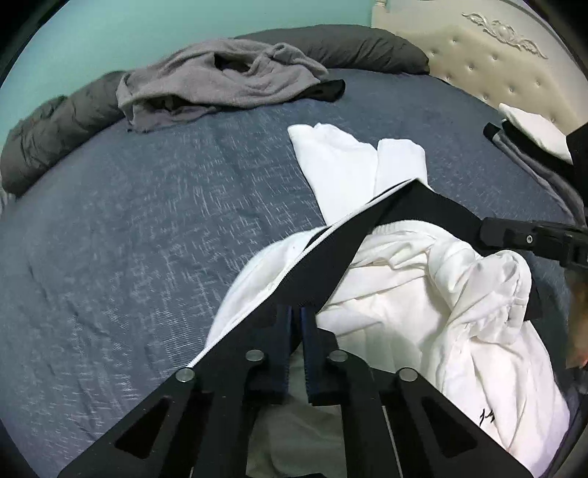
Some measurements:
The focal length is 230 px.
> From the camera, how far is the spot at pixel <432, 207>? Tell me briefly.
5.6 inches.
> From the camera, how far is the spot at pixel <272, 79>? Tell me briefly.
15.4 inches.
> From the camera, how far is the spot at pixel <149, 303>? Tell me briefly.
5.8 inches.
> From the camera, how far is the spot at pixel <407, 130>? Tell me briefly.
12.9 inches.
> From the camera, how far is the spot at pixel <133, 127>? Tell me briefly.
14.2 inches.
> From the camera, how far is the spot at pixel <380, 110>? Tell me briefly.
15.2 inches.
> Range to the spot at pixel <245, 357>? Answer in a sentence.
It's 3.0 inches away.
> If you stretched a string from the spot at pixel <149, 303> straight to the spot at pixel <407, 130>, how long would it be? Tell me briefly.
17.5 inches
